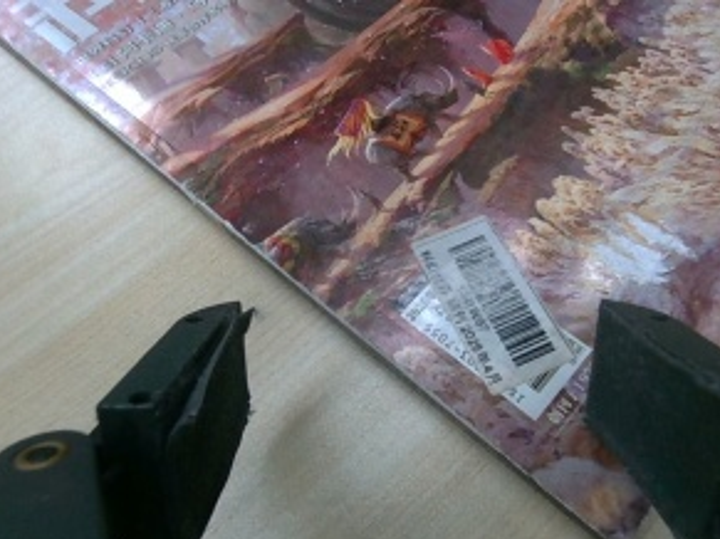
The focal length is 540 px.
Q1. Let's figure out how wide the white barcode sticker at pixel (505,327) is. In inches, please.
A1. 0.7 in.

